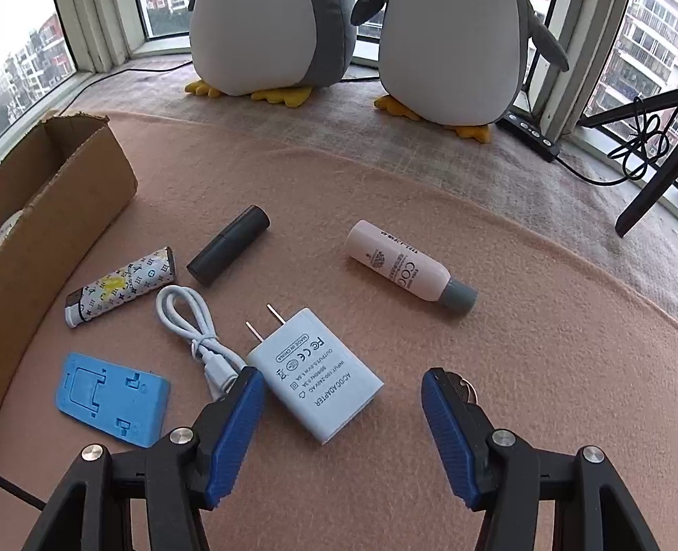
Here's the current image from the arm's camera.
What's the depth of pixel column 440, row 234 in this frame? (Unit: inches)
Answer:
7.3 inches
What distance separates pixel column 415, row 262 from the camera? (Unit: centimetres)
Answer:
15.2 centimetres
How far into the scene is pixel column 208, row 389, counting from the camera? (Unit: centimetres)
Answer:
13.7 centimetres
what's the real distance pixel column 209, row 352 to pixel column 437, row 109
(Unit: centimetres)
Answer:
24.1 centimetres
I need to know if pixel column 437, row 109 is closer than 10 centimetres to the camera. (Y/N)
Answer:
N
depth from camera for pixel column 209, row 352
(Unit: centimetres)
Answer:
13.4 centimetres
